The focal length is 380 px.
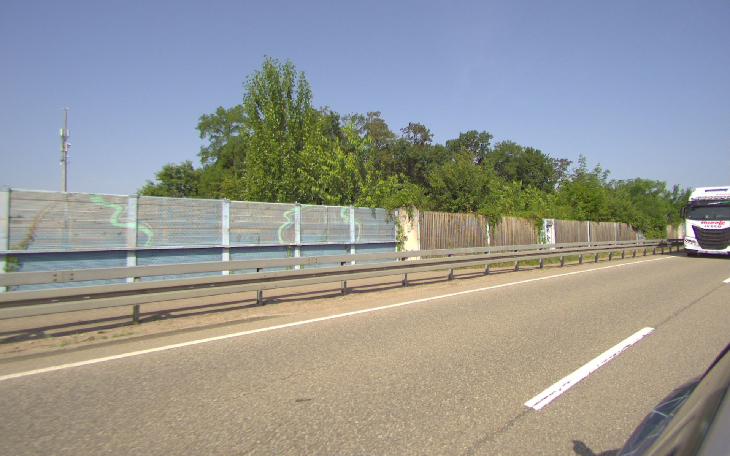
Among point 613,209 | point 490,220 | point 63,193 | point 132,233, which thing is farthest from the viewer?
point 613,209

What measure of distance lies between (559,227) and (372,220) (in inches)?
573

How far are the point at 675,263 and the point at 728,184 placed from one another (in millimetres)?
9322

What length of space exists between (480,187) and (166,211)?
14115 mm

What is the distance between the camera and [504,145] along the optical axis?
5707 cm

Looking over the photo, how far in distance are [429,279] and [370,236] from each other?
8.47 ft

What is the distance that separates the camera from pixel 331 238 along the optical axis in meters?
11.3

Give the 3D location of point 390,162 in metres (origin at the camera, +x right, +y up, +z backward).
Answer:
(3.94, 7.67, -49.31)

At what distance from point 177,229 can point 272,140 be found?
5458 millimetres

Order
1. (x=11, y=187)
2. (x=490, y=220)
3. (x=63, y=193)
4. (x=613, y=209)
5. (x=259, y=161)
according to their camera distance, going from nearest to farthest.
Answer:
(x=11, y=187) → (x=63, y=193) → (x=259, y=161) → (x=490, y=220) → (x=613, y=209)

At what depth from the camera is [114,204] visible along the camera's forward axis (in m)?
7.81

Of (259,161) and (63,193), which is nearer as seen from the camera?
(63,193)

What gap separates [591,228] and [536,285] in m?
18.3

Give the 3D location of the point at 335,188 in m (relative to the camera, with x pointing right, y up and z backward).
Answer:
(-0.81, 1.11, -12.28)

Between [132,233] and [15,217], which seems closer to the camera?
[15,217]

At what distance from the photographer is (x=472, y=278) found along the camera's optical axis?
35.9 feet

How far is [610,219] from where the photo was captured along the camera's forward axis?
97.3ft

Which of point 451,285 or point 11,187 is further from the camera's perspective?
point 451,285

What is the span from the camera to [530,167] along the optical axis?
61.8 m

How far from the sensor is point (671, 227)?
119 feet

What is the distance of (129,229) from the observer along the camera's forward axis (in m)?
7.94

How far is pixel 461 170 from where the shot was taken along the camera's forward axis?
61.3 feet

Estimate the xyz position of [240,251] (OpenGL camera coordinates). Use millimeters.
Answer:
(-3009, -678, -9448)
